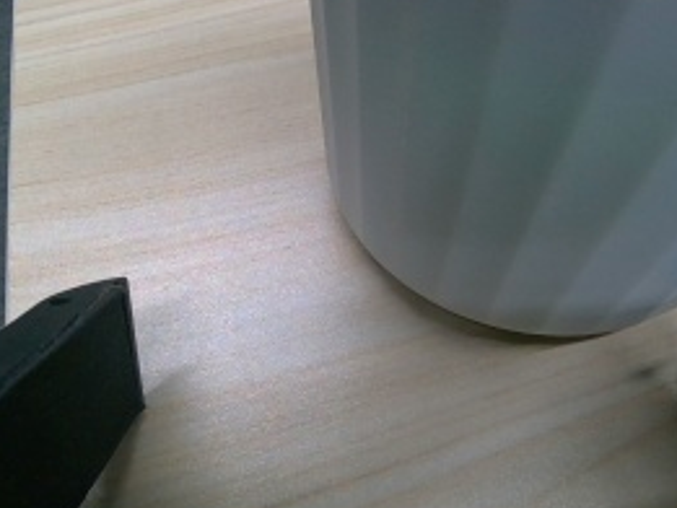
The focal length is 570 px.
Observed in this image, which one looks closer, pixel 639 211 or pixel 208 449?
pixel 639 211

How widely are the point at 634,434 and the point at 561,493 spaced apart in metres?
0.02

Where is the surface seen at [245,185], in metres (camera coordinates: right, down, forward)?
(-0.020, -0.015, 0.121)

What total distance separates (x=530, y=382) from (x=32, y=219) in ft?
0.35

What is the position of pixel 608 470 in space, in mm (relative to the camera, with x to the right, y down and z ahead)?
(44, 35, 88)

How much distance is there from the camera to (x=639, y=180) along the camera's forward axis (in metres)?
0.06

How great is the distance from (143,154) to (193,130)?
0.01 meters

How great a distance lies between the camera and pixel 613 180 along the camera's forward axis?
63 millimetres

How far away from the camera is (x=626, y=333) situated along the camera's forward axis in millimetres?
103

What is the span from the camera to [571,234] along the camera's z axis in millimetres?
72

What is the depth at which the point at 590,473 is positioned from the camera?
0.09 metres

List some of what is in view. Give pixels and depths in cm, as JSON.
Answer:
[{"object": "mug", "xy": [603, 128], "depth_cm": 5.7}]

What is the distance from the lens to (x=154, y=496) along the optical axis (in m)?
0.09

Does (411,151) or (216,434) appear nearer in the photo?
(411,151)

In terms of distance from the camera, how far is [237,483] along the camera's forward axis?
0.09 m

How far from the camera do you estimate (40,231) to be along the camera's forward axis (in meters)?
0.12

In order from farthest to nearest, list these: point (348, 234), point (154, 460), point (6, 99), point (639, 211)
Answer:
point (6, 99), point (348, 234), point (154, 460), point (639, 211)

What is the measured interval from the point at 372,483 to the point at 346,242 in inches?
1.85
